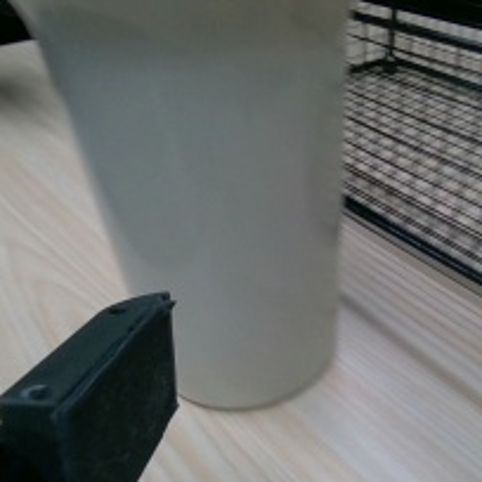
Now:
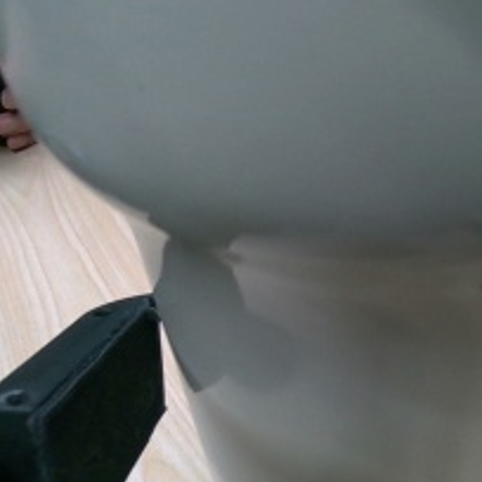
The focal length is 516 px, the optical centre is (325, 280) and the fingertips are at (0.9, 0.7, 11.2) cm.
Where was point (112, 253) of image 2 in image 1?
[32, 199]
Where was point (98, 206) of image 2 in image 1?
[7, 160]
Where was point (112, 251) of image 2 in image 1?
[31, 197]
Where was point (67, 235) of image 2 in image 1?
out of view
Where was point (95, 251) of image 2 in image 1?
[11, 194]
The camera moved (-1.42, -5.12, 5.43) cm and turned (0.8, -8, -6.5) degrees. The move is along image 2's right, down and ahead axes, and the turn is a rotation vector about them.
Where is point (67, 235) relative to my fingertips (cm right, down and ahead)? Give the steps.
In image 1: out of view, so can't triangulate
Estimated depth ~ 28.9 cm
Right of the camera ~ -14.6 cm
Down from the camera ~ -2.6 cm
From the fingertips = (right, down, depth) - fingertips = (-14.6, -2.6, 28.9) - (0.9, 0.7, 11.2) = (-15.5, -3.3, 17.7) cm
Between the fingers? no
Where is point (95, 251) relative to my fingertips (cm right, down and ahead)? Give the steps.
In image 1: (11, 194)
Lens distortion: small
Corrected for the turn = (11, 194) rotated by (-0.8, 8, 6.5) degrees = (113, 178)
Shift in y = 178 - 251 = -73 px
Pixels from centre = 178 - 280 = -102 px
Depth = (focal length * move down - pixels from centre * move ahead) / shift = (516 * (-5.12) - (-102) * 5.43) / (-73) = (-2641.92 - (-553.86)) / (-73) = -2088.06 / (-73) = 28.6 cm
Right of the camera = (x - centre x) * depth / focal length = (95 - 325) * 28.6 / 516 = -12.7 cm
Down from the camera = (y - centre y) * depth / focal length = (251 - 280) * 28.6 / 516 = -1.6 cm
From the fingertips = (right, down, depth) - fingertips = (-12.7, -1.6, 28.6) - (0.9, 0.7, 11.2) = (-13.6, -2.3, 17.4) cm
Between the fingers? no
